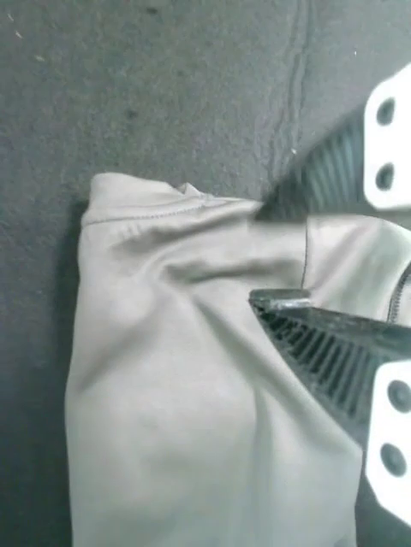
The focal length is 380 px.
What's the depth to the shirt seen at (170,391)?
Estimated at 16 cm.
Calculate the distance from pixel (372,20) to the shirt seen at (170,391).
They're about 28 cm apart.
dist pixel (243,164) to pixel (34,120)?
That's roughly 12 cm.
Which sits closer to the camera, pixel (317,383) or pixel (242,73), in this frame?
Pixel (317,383) is nearer.
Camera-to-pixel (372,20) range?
About 27 cm from the camera.
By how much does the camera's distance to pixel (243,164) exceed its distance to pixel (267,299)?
14 cm more distance.
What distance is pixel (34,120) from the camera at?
About 21 cm from the camera.
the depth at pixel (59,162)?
It's 21 cm away.
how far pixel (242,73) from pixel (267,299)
I get 19 cm.
